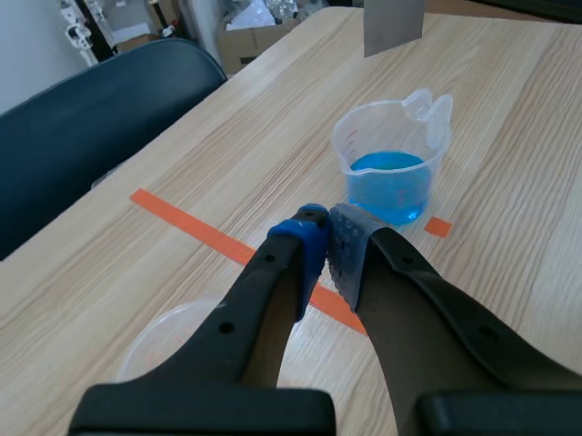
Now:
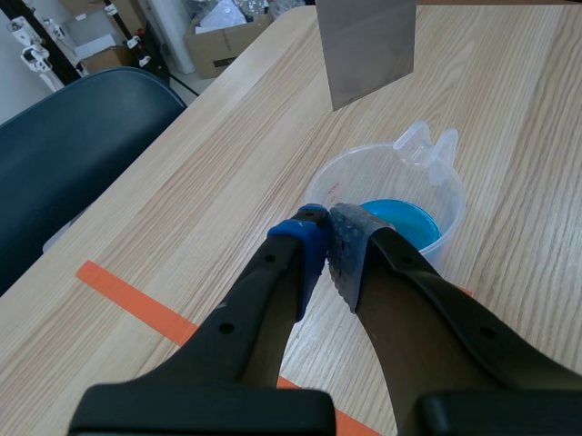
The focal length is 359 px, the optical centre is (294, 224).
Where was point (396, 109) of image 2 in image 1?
[407, 93]
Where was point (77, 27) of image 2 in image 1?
[115, 14]
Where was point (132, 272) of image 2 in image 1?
[178, 198]
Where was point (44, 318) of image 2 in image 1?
[102, 227]
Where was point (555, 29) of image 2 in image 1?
[547, 42]
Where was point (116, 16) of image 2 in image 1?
[156, 5]
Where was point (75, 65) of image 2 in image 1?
[111, 47]
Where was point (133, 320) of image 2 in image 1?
[178, 231]
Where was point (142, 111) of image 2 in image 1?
[190, 78]
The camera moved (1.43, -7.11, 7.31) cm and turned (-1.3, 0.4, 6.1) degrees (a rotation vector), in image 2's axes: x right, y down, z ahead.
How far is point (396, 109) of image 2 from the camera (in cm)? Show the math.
Same point in image 1: (407, 93)
Lens distortion: small
Without the rotation = (407, 93) rotated by (1.3, -0.4, -6.1) degrees = (390, 73)
Parallax in y = 73 − 109 = -36 px
Pixels from centre = 73 − 224 = -151 px
Depth = (focal length × move down − pixels from centre × move ahead) / parallax = (359 × (-7.11) − (-151) × 7.31) / (-36) = (-2552.49 − (-1103.81)) / (-36) = -1448.68 / (-36) = 40.2 cm
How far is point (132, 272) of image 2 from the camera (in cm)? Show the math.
Same point in image 1: (178, 198)
Lens distortion: small
Without the rotation = (178, 198) rotated by (1.3, -0.4, -6.1) degrees = (173, 202)
Parallax in y = 202 − 272 = -70 px
Pixels from centre = 202 − 224 = -22 px
Depth = (focal length × move down − pixels from centre × move ahead) / parallax = (359 × (-7.11) − (-22) × 7.31) / (-70) = (-2552.49 − (-160.82)) / (-70) = -2391.67 / (-70) = 34.2 cm
